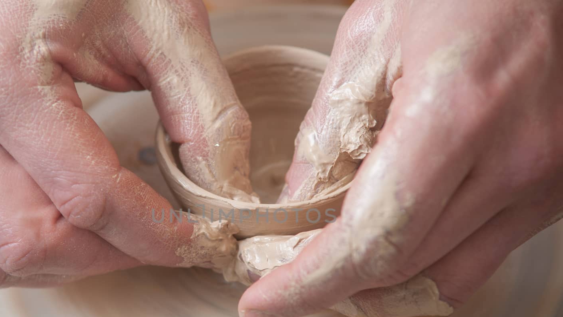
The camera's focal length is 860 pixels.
How far is the clay pot located at column 271, row 147 from me, looking through this camera? Round it. -> approx. 0.35 m
please estimate depth for the surface at column 135, row 27
Round it. -> approx. 0.29 m
Camera-to-surface at column 174, row 136 range? Round it. -> approx. 0.30 m
So how far is the surface at column 111, row 10 from the clay pot located at column 271, row 147? Round it. -> approx. 0.10 m
So how far away from us is the surface at column 111, row 10 in this picture? Round it. -> approx. 0.28 m
For this image, is the surface at column 137, row 217 less than 0.5 m away from the camera? Answer yes or no. -> yes
